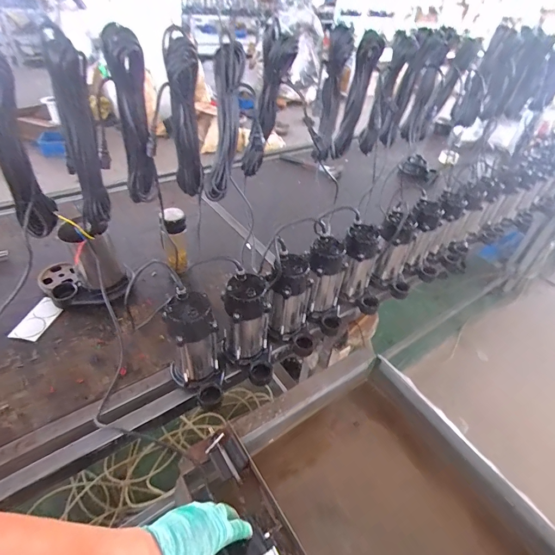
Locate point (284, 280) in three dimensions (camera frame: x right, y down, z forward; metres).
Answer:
(0.016, 0.007, 0.799)

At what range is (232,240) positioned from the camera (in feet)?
3.985

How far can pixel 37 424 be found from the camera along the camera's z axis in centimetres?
70.3

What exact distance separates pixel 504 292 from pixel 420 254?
1419mm

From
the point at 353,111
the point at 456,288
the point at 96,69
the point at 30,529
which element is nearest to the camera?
the point at 30,529

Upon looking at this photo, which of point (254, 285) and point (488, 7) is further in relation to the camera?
point (488, 7)

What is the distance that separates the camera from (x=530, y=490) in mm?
1565

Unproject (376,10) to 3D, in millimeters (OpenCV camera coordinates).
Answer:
(267, -719, 940)

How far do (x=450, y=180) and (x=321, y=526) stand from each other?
1.061 metres

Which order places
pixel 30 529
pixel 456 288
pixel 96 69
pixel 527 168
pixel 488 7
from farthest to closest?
pixel 456 288
pixel 527 168
pixel 488 7
pixel 96 69
pixel 30 529

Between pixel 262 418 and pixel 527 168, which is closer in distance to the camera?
pixel 262 418

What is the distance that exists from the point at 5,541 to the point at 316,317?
73.5cm

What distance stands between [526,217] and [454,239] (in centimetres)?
41.0

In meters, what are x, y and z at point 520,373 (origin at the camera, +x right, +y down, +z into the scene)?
(1.431, 0.564, 2.054)

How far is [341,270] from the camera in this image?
2.931 feet

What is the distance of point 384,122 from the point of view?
1.113 meters

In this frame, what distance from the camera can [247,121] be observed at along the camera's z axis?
83.5 centimetres

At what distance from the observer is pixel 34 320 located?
87.8cm

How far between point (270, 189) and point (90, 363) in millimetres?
1095

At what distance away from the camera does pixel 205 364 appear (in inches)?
30.98

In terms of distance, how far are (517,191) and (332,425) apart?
1.096 metres

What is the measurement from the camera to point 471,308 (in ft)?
6.478

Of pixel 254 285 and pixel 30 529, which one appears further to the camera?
pixel 254 285
